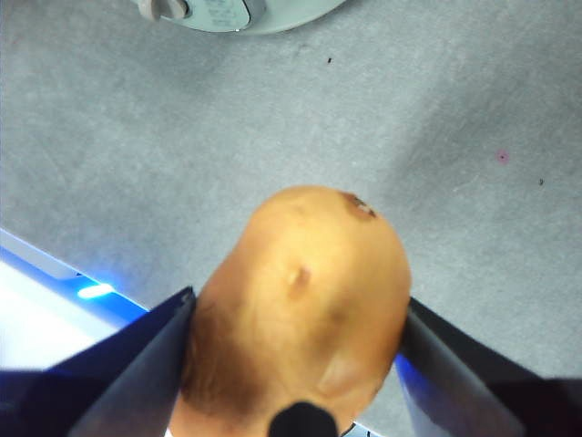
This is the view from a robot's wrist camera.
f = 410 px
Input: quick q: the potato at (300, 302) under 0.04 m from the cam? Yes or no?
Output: No.
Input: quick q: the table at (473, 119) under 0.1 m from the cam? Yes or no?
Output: No.
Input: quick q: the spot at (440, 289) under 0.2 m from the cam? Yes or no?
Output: No.
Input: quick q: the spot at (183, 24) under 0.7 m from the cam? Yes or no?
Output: Yes.
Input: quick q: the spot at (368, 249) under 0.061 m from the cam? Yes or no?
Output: No.
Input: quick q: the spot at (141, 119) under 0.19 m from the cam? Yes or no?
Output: No.
